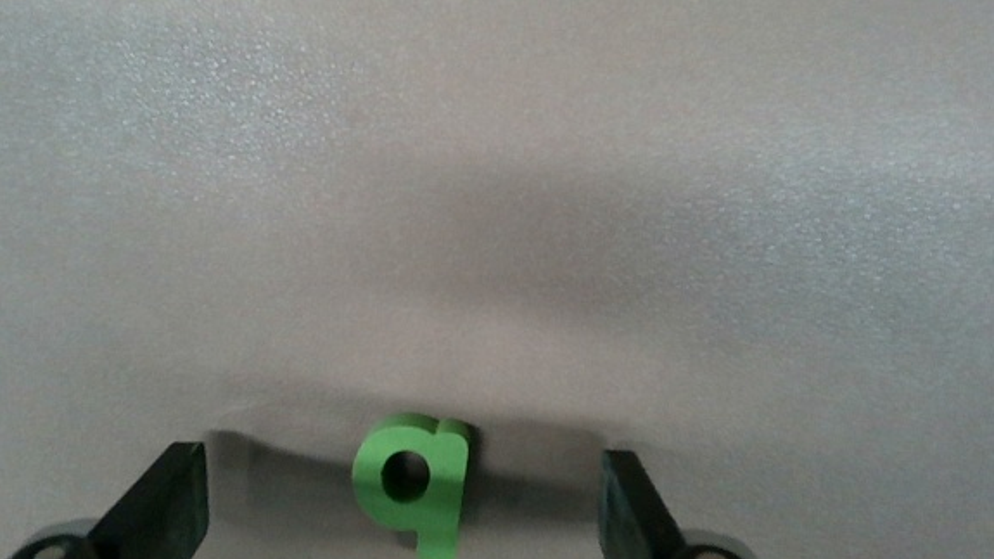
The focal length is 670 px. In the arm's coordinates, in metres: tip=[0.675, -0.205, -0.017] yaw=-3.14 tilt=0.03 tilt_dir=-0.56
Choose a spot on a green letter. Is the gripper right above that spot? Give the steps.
Green letter: pixel (415, 471)
Spot straight below the gripper: (404, 480)
Error right in the image: about 0.004 m
Error up in the image: about 0.008 m
Image right, in the arm's axes = (cos(yaw), sin(yaw)) = (cos(-3.14), sin(-3.14)) = (-1.000, -0.002)
Image up, in the arm's axes = (-sin(yaw), cos(yaw)) = (0.002, -1.000)
Move = error right * image right + error up * image up = 0.004 * (-1.000, -0.002) + 0.008 * (0.002, -1.000) = (-0.004, -0.008) m
New position = tip + move = (0.675, -0.205) + (-0.004, -0.008) = (0.671, -0.213) m
Distance to move = sqrt((-0.004)^2 + (-0.008)^2) = 0.009 m
Lined up (within 0.02 m)? 0.009 < 0.02, so yes
